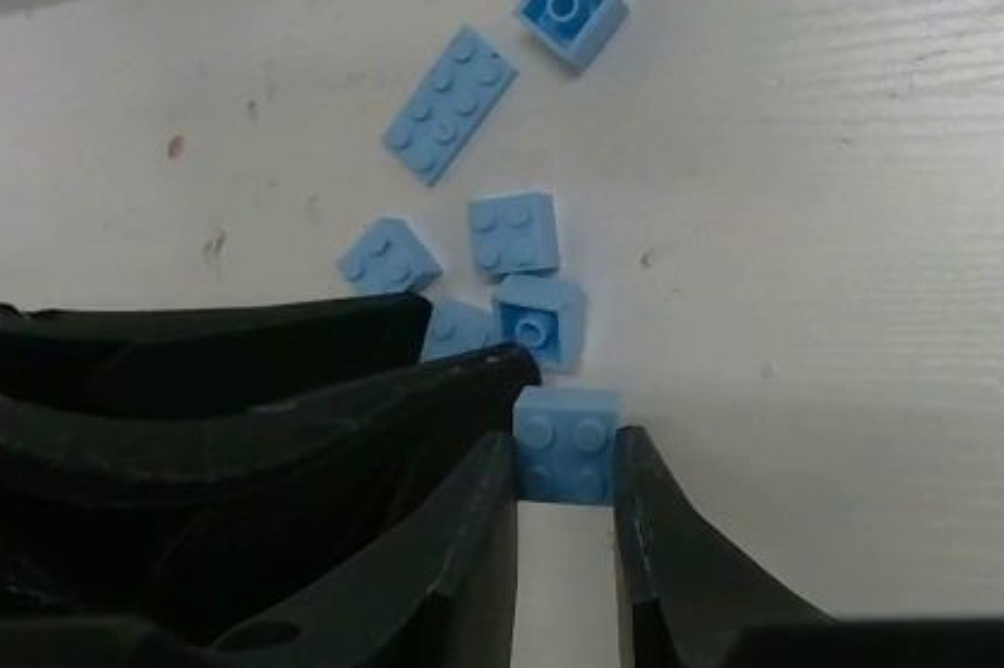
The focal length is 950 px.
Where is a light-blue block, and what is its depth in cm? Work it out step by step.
Location: (470, 75)
Opposite edges: (405, 166), (491, 48)
Size in the image = sqrt((491 - 405)**2 + (166 - 48)**2) = 146 px
Physical size ~ 3.2 cm
Depth = focal length * physical size / size in the image = 950 * 3.2 / 146 = 20.8 cm
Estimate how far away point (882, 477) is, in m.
0.186
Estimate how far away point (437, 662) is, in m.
0.071
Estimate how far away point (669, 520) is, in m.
0.102
